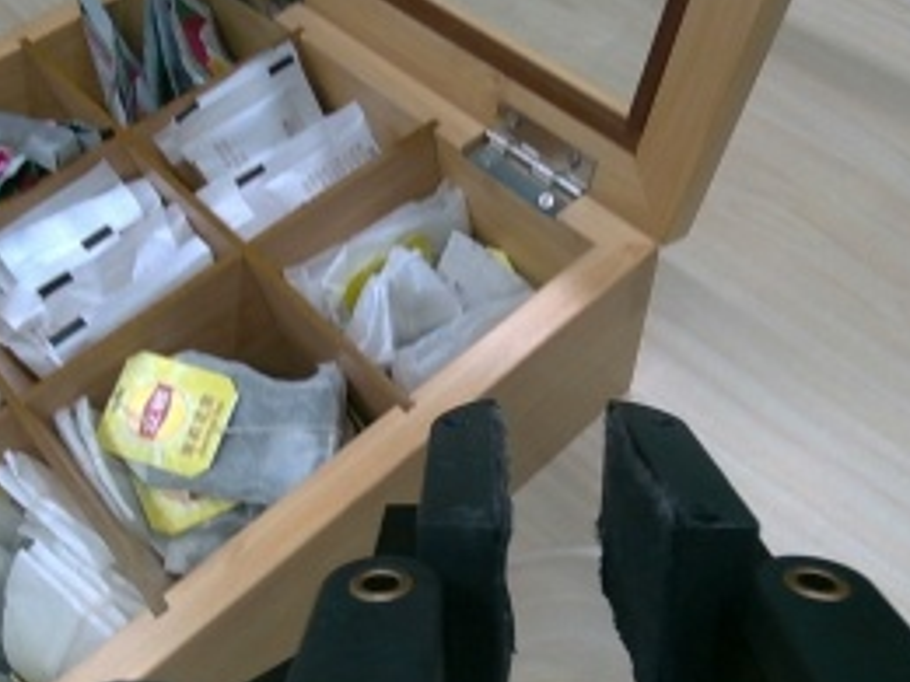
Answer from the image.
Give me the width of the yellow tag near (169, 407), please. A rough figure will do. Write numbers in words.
Three centimetres
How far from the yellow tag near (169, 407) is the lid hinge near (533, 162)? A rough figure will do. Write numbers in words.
Twelve centimetres
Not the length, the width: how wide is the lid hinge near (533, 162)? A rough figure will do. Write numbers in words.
Two centimetres
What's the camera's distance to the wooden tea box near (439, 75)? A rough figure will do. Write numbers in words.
Twenty-four centimetres
